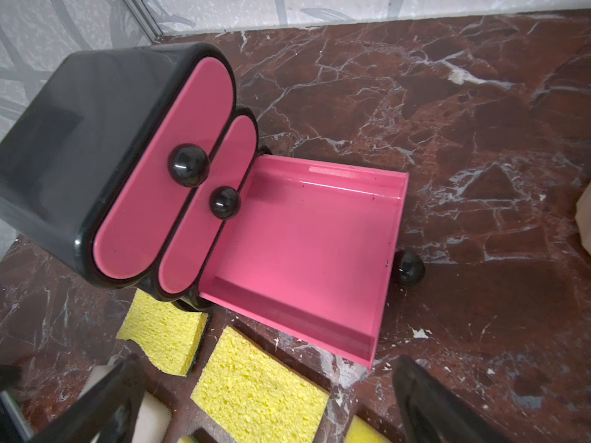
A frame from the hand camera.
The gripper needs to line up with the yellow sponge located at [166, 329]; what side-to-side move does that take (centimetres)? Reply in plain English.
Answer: Laterally, the yellow sponge located at [166, 329] lies away from the gripper tips by 11.7cm left.
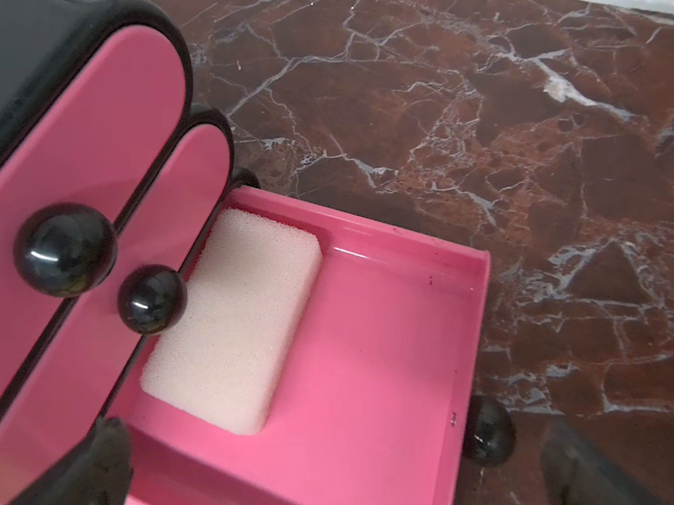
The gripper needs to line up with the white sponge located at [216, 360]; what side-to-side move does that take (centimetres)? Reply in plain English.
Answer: Laterally, the white sponge located at [216, 360] lies away from the gripper tips by 6.6cm left.
